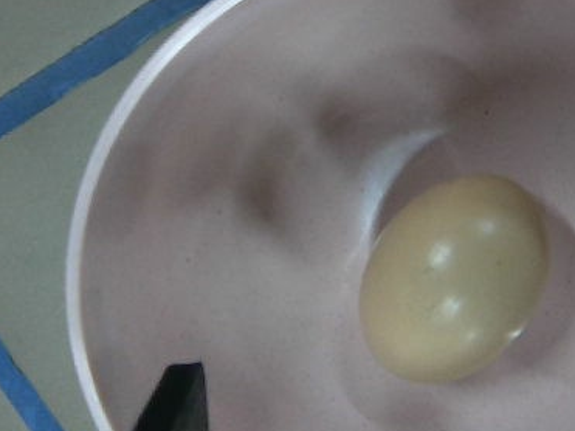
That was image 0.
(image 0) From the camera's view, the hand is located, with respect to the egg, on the left.
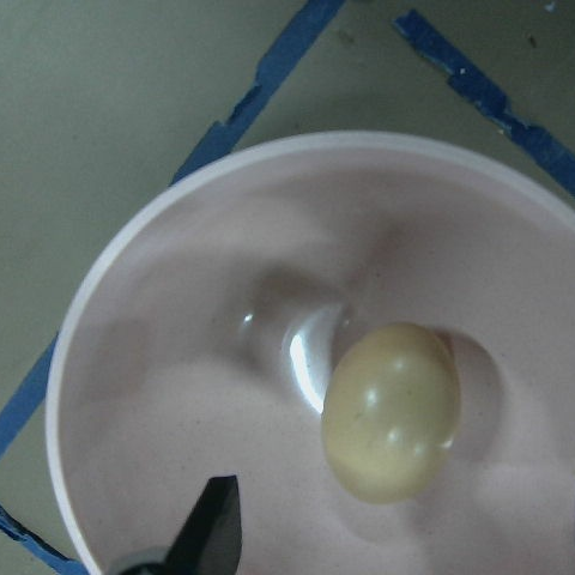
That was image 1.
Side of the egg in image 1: right.
